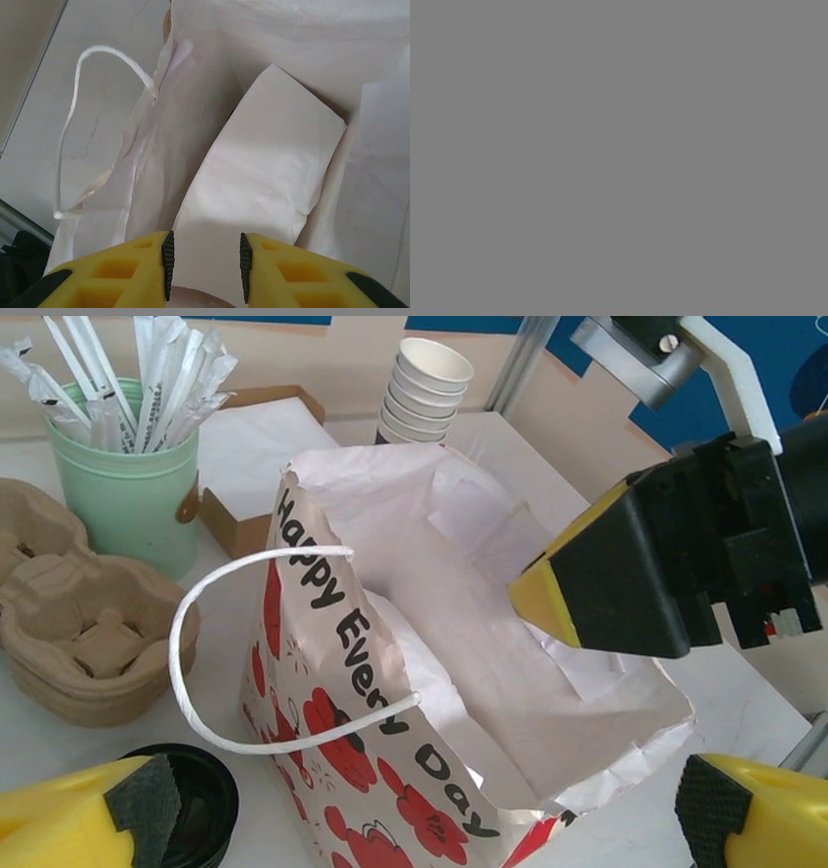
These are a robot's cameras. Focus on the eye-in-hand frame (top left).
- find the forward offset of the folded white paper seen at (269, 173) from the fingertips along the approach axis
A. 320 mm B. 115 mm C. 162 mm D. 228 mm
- B. 115 mm
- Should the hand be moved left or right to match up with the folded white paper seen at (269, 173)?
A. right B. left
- A. right
